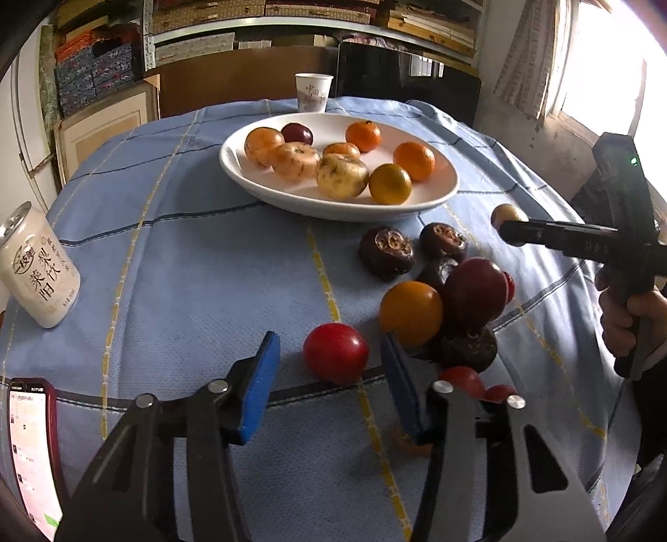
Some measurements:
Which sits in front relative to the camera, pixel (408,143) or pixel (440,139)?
Pixel (408,143).
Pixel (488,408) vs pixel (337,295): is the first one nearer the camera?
Yes.
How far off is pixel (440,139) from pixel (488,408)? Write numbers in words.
Fifty centimetres.
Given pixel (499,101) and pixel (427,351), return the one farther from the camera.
Pixel (499,101).
